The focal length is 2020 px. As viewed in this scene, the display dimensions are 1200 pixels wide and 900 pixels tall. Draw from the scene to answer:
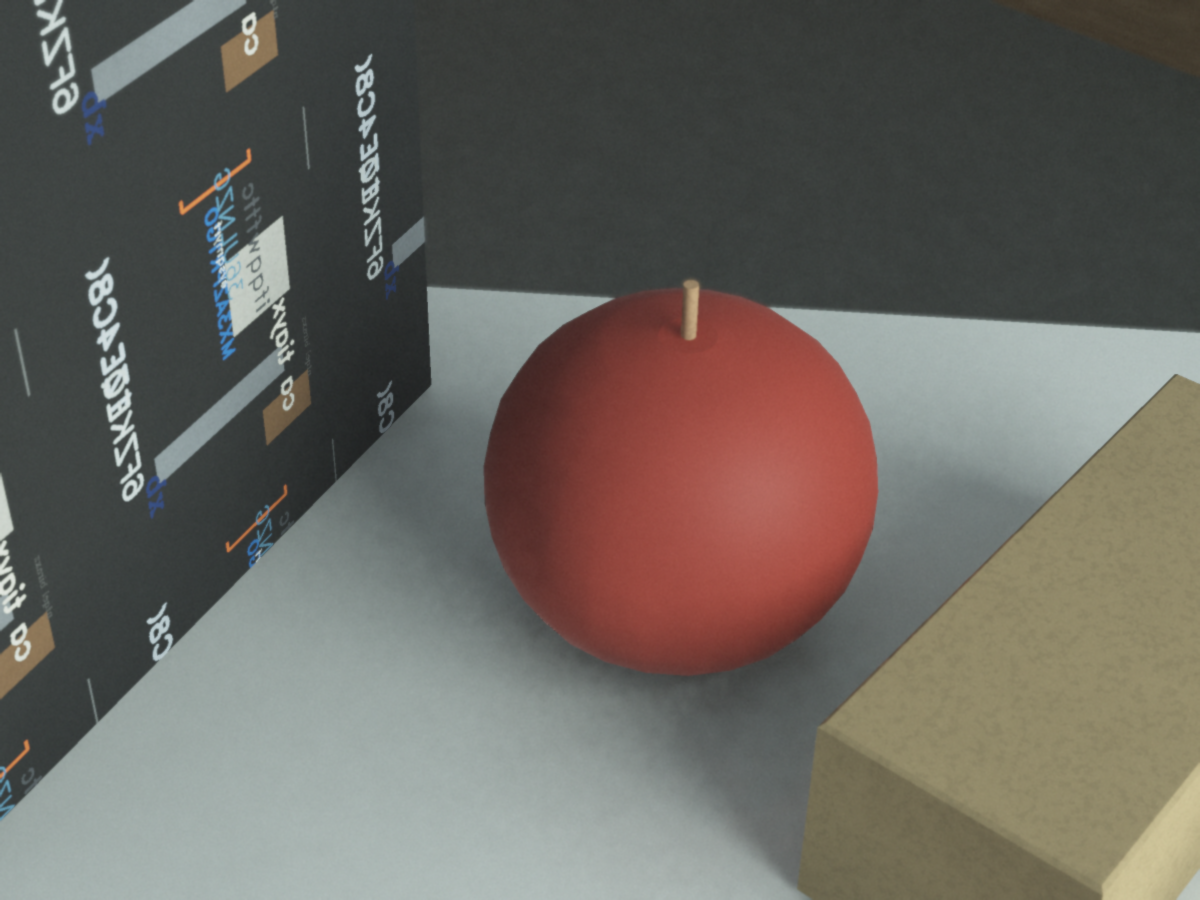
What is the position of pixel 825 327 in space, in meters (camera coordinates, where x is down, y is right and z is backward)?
(-0.027, 0.049, -0.438)

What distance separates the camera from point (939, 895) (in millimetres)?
297

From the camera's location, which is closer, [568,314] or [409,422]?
[409,422]

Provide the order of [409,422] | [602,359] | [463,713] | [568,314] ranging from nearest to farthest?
[602,359] → [463,713] → [409,422] → [568,314]

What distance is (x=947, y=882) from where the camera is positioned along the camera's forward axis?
0.295 m

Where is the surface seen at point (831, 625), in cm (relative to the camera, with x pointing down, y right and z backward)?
(3.2, 4.2, -36.8)

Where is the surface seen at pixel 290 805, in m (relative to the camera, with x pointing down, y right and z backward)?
(0.059, -0.051, -0.333)

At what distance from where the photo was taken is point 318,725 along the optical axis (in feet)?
1.138

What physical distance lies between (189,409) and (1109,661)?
0.155 meters

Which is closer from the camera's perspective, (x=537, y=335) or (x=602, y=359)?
(x=602, y=359)

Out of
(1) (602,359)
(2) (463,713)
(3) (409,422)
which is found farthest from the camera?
(3) (409,422)

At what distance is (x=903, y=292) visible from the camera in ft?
10.089

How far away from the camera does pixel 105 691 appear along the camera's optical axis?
0.344m

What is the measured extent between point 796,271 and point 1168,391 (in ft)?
9.104

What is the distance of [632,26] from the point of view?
3713 millimetres

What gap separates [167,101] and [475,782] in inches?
4.79

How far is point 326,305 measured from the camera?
37.0cm

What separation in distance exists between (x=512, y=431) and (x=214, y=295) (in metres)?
0.055

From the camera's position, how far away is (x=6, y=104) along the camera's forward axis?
0.275 meters

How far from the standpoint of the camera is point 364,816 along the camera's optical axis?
332 mm

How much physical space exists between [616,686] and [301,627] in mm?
59

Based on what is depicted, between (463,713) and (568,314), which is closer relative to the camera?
(463,713)

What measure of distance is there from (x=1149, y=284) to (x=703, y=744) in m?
2.896
